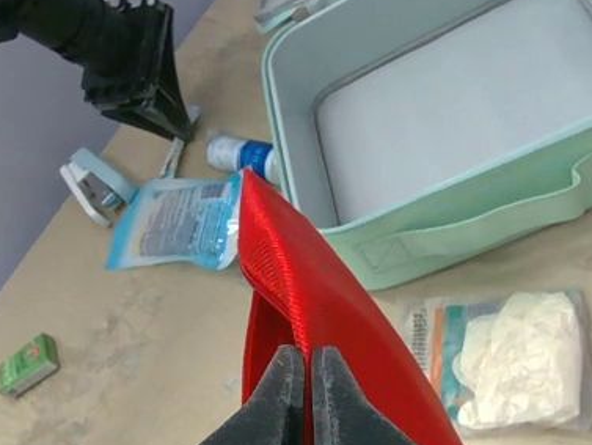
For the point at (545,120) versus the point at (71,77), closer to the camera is the point at (545,120).
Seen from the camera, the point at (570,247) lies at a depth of 44 cm.
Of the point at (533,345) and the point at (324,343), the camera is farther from the point at (533,345).
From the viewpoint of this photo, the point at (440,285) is 47 cm away.
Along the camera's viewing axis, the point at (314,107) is 61 cm out.
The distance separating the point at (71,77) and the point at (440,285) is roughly 48 cm.
